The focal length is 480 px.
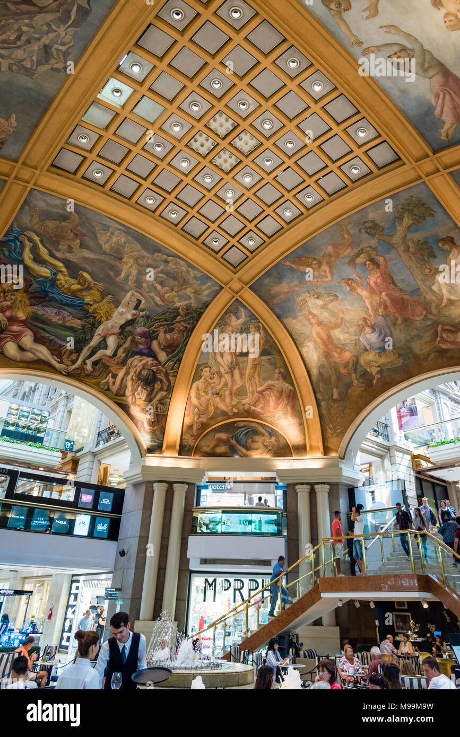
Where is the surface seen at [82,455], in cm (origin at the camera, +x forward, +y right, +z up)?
(3019, -929, -546)

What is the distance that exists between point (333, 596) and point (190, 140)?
13448 millimetres

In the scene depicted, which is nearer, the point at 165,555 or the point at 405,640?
the point at 405,640

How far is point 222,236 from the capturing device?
1661cm

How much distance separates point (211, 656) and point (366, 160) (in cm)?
1495

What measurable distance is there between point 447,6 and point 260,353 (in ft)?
39.4

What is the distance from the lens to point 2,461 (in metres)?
27.4

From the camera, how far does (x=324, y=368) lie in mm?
18766

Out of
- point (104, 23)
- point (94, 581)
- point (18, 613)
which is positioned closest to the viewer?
point (104, 23)

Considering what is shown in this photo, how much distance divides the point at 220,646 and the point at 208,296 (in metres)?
11.7

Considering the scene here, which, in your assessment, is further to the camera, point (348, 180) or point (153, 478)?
point (153, 478)

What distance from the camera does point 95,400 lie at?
1888 centimetres

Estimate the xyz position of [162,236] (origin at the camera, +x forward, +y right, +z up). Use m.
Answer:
(16.16, -2.27, 4.44)

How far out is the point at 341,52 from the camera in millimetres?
11203

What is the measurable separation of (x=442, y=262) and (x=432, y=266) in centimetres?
29

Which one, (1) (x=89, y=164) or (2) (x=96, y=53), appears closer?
(2) (x=96, y=53)

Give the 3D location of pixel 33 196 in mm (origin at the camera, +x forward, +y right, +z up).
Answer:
(14141, -5805, 5077)

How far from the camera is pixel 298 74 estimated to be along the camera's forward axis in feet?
39.1

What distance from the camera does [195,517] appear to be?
18.6m

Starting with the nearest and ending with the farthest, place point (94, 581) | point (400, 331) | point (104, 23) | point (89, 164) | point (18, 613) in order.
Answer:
point (104, 23), point (89, 164), point (400, 331), point (94, 581), point (18, 613)

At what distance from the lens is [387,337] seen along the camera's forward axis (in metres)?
17.2

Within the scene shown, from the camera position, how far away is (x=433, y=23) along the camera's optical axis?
1019cm

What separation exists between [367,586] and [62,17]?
15.5 metres
